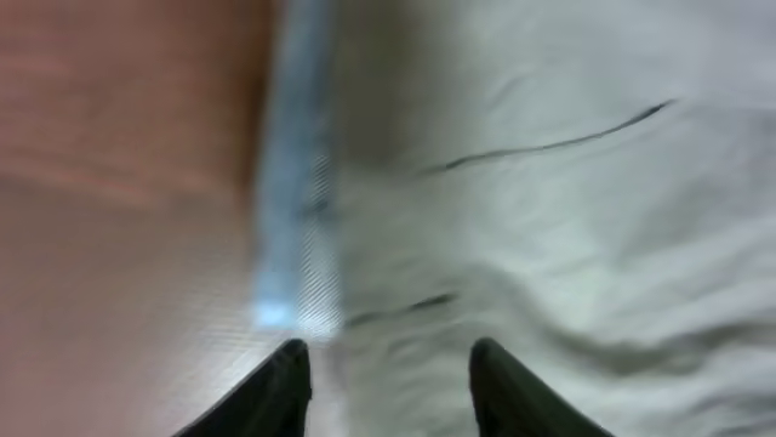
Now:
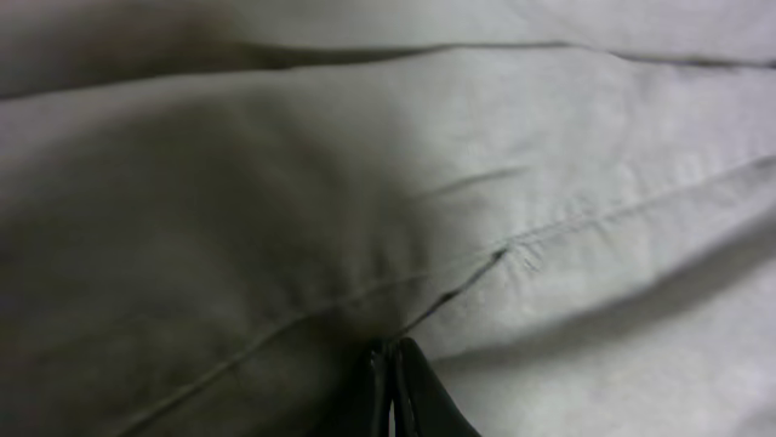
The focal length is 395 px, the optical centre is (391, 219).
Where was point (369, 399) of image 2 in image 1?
on the gripper
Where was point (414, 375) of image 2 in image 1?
on the gripper
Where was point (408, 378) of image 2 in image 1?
on the gripper
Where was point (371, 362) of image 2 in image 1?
on the gripper
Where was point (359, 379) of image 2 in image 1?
on the gripper
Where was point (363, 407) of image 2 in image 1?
on the gripper
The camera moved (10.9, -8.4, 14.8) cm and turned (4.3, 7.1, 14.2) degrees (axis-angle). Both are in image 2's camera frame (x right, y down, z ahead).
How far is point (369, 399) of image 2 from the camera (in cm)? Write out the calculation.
Same point in image 1: it moves with the camera, so can't triangulate
Depth by eye ~ 6.4 cm
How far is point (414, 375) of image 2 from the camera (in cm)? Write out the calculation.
Same point in image 1: it moves with the camera, so can't triangulate
Depth by eye ~ 7.2 cm
